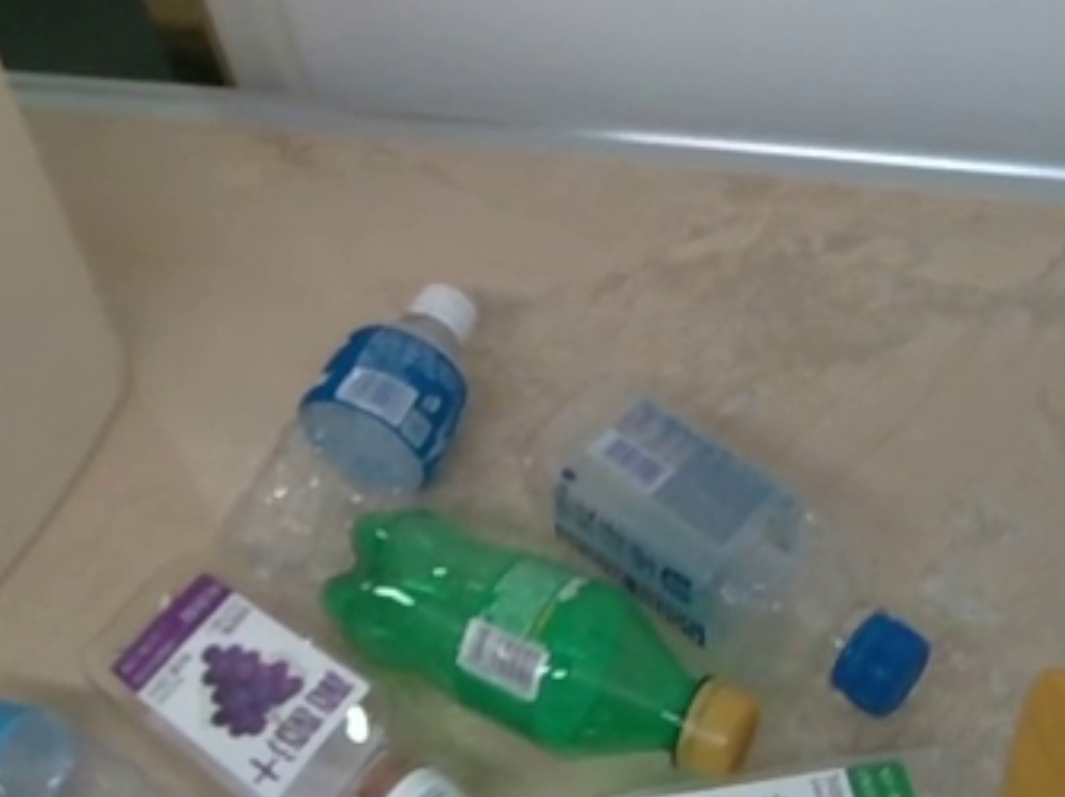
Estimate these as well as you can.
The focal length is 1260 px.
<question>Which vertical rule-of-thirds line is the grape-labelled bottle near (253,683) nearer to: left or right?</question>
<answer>Left</answer>
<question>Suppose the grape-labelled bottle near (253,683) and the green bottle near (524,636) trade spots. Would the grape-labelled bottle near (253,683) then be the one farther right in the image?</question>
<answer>Yes</answer>
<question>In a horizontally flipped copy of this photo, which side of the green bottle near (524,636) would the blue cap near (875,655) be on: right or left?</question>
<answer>Left</answer>
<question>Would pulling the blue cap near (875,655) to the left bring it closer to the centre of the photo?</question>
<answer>Yes</answer>
